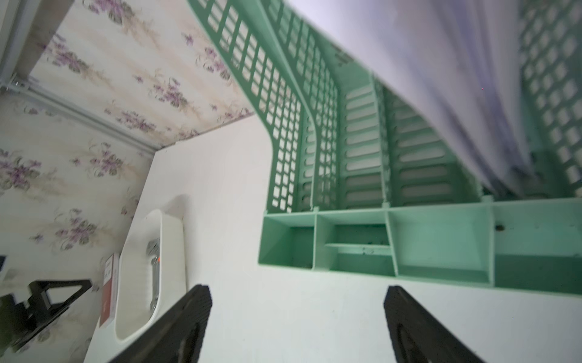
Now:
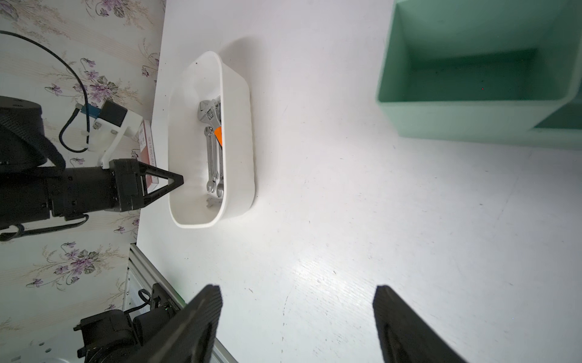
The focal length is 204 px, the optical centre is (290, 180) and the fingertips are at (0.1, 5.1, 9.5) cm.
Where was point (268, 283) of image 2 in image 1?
out of view
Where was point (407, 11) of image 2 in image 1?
[274, 219]
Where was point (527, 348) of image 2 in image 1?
out of view
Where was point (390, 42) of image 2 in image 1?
[265, 235]
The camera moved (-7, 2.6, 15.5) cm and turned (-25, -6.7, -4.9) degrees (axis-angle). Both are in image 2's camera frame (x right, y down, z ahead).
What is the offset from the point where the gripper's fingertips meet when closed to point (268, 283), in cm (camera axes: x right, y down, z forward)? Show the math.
In image 1: out of view, so can't triangulate
Depth by eye ~ 29.2 cm
Right of the camera ~ -3.1 cm
Down from the camera ~ 13.8 cm
Offset = (right, down, depth) - fingertips = (-3.1, 13.8, 29.2) - (0.1, 5.1, 9.5) = (-3.2, 8.7, 19.7) cm
If I closed now, would that point be between the fingertips? no
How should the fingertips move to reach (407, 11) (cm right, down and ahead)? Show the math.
In image 1: (274, 219)
Lens distortion: small, but non-square pixels can throw off triangulation
Depth by eye ~ 13.6 cm
Right of the camera ~ 7.8 cm
Down from the camera ~ -10.6 cm
Offset = (right, down, depth) - fingertips = (7.8, -10.6, 13.6) - (0.1, 5.1, 9.5) = (7.7, -15.7, 4.1) cm
If I closed now, would that point be between the fingertips? no
